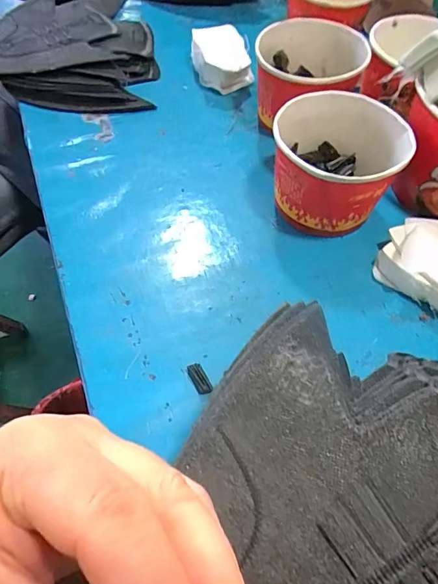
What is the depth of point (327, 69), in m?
0.44
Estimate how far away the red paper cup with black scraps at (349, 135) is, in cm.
39.8
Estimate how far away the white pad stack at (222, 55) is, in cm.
53.7
